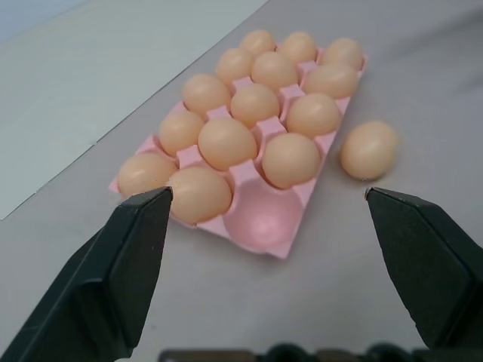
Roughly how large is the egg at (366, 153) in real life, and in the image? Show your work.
Physical span: about 4.1 cm
Endpoints: (347, 173), (392, 129)
Span in pixels = sqrt((392 - 347)^2 + (173 - 129)^2) = 63 px
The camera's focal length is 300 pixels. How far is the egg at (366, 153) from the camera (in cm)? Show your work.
Depth = focal length * physical span / span in pixels = 300 * 4.1 / 63 = 19.5 cm
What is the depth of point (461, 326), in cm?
6.3
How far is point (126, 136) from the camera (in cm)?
26.9
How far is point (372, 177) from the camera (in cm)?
20.2
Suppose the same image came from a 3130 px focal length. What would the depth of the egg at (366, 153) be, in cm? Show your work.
Depth = focal length * physical span / span in pixels = 3130 * 4.1 / 63 = 203.7 cm
